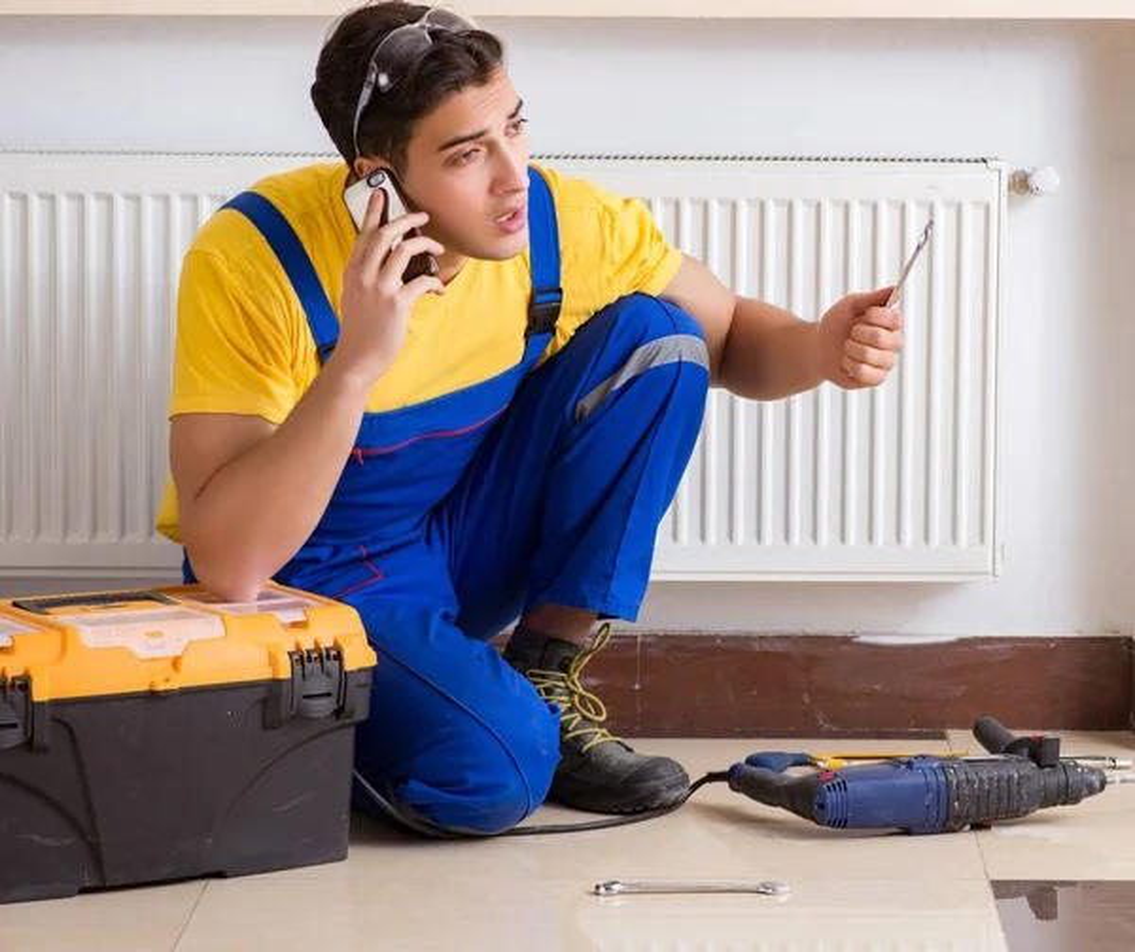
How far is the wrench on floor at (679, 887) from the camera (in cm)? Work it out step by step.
Opposite edges: (594, 887), (789, 887)
Real size ≈ 20.9 cm
Size in pixels = 789 - 594 = 195 px
Focal length ≈ 3400 px
Depth = focal length · real size / size in pixels = 3400 · 20.9 / 195 = 364.4 cm
